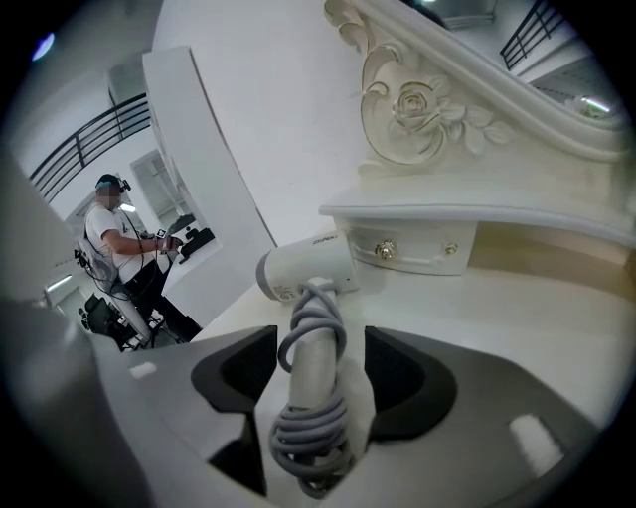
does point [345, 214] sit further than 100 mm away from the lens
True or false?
true
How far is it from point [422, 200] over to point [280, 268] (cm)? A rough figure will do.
16 cm
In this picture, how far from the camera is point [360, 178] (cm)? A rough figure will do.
25 cm
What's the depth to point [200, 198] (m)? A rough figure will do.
0.54 m
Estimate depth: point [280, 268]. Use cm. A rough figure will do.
16 cm
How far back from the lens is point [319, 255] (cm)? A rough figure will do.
15 cm
